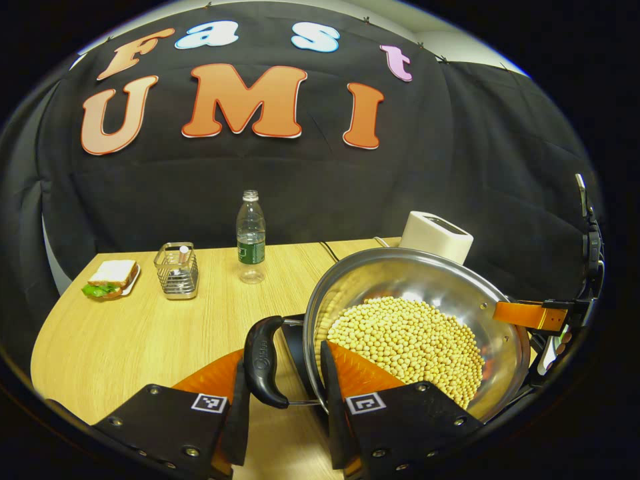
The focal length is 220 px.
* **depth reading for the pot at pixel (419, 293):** 27 cm
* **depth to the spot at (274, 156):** 61 cm
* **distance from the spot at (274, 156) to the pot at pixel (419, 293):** 58 cm
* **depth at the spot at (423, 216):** 59 cm
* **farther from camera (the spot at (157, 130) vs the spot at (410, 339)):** The spot at (157, 130)
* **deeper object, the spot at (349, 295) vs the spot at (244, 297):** The spot at (244, 297)
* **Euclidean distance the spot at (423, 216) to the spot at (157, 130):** 86 cm
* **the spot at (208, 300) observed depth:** 38 cm
